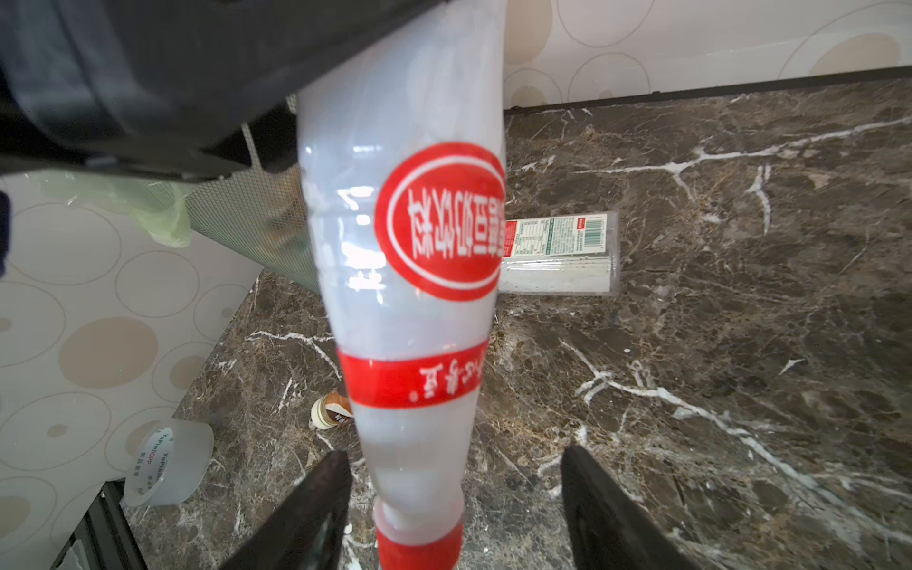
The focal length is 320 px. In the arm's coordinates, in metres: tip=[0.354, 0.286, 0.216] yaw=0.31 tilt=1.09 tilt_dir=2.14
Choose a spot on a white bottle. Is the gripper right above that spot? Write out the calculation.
White bottle: at (410, 307)
Going straight down, the gripper lands at: (455, 464)
Gap right in the image ≈ 0.009 m (measured in the arm's xy plane; from this camera angle, the point appears left of the landing spot)
Gap up in the image ≈ 0.026 m
Image right, in the arm's axes = (cos(yaw), sin(yaw)) = (cos(0.31), sin(0.31)) = (0.952, 0.305)
Image up, in the arm's axes = (-sin(yaw), cos(yaw)) = (-0.305, 0.952)
Move = gap right · image right + gap up · image up = 0.009 · (0.952, 0.305) + 0.026 · (-0.305, 0.952) = (0.001, 0.027) m
Goal = tip + move = (0.354, 0.286) + (0.001, 0.027) = (0.355, 0.313) m
Length of the move = √(0.001² + 0.027²) = 0.027 m
Lined up (within 0.02 m)? 0.027 ≥ 0.02, so no
